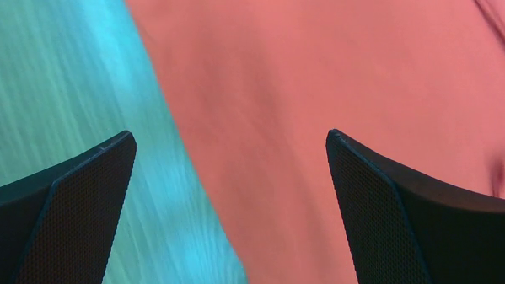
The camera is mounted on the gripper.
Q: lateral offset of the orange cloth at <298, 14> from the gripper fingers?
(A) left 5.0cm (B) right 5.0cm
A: (B) right 5.0cm
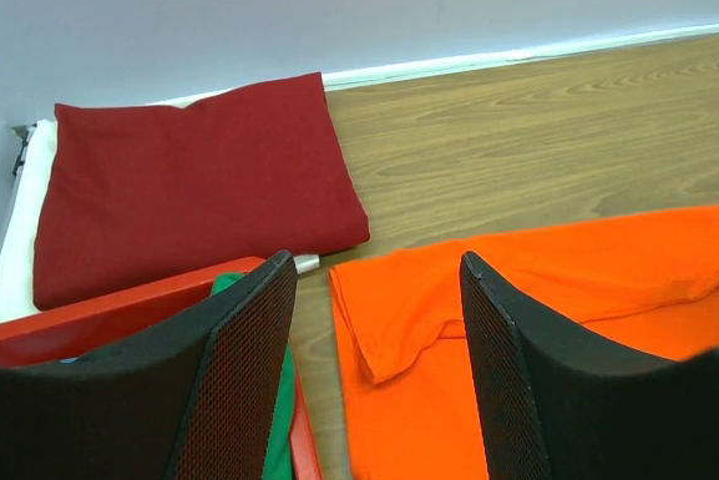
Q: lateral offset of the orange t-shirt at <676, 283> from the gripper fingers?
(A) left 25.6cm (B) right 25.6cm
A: (B) right 25.6cm
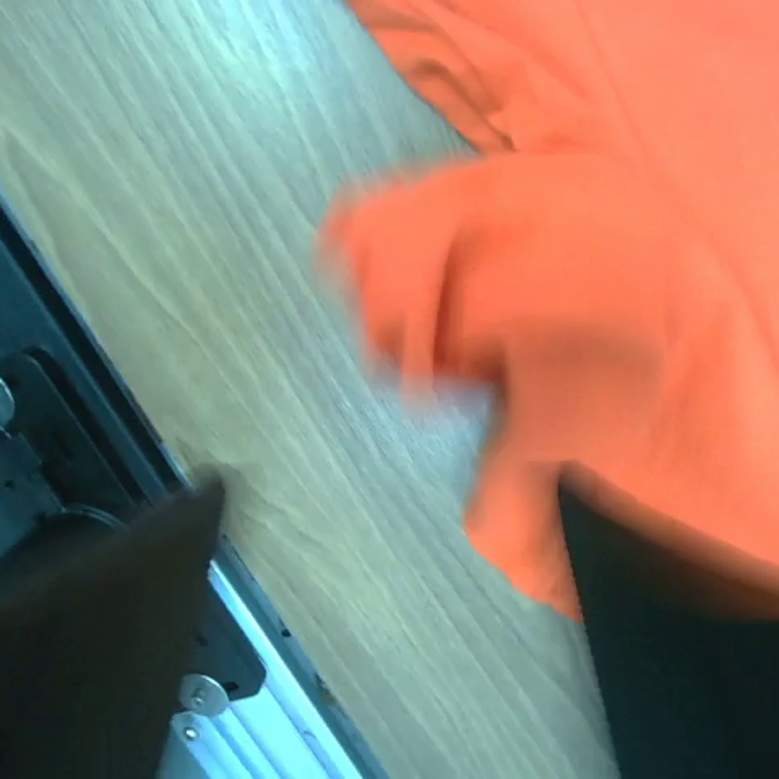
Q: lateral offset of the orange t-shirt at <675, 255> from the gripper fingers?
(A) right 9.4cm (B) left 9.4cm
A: (A) right 9.4cm
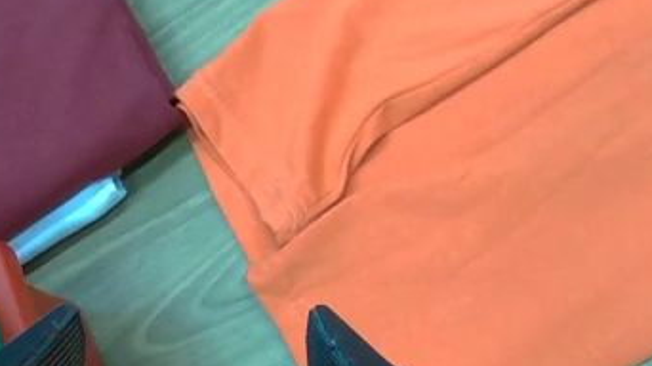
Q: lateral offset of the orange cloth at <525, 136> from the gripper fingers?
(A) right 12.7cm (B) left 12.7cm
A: (A) right 12.7cm
